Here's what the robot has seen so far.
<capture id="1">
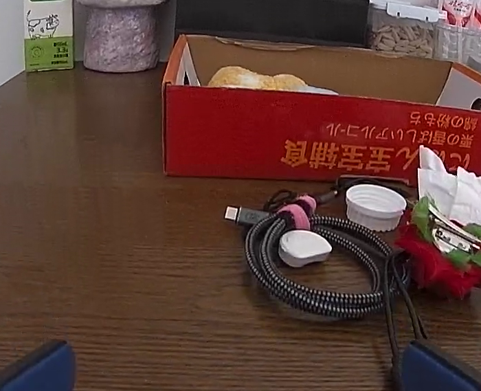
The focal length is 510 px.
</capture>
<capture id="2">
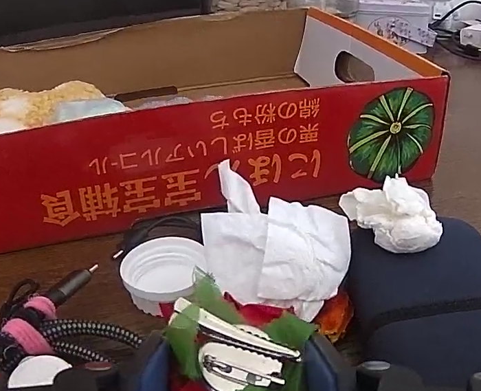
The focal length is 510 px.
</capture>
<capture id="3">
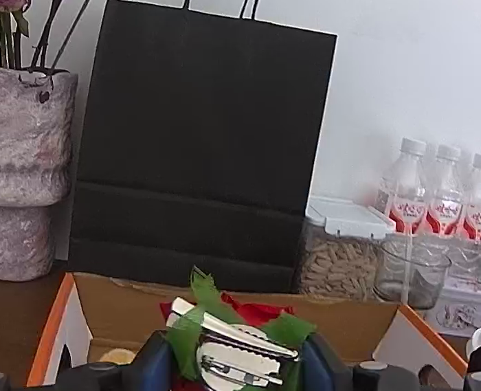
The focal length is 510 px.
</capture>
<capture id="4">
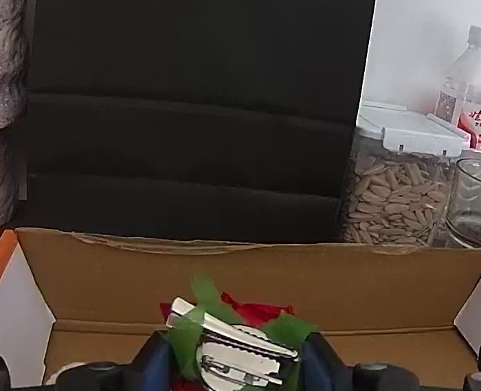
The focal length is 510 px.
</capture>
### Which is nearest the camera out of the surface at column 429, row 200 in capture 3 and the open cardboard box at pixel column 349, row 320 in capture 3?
The open cardboard box at pixel column 349, row 320 in capture 3.

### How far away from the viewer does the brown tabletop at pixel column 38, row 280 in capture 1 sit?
Roughly 10.2 inches.

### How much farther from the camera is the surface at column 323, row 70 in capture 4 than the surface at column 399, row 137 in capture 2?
3.3 inches.

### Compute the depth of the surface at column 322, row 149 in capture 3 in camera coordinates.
Roughly 26.6 inches.

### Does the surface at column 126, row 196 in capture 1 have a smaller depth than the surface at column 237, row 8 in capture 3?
Yes.

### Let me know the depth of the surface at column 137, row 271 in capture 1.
Roughly 10.8 inches.

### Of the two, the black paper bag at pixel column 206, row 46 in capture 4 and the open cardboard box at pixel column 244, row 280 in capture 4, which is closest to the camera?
The open cardboard box.

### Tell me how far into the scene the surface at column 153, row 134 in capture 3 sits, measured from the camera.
Roughly 21.2 inches.

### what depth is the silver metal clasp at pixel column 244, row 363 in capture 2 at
Roughly 5.4 inches.

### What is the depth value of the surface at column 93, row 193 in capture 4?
Roughly 15.6 inches.

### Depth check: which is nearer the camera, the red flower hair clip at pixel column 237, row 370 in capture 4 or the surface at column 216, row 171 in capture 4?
The red flower hair clip at pixel column 237, row 370 in capture 4.

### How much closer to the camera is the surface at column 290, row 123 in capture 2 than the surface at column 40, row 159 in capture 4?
4.5 inches.

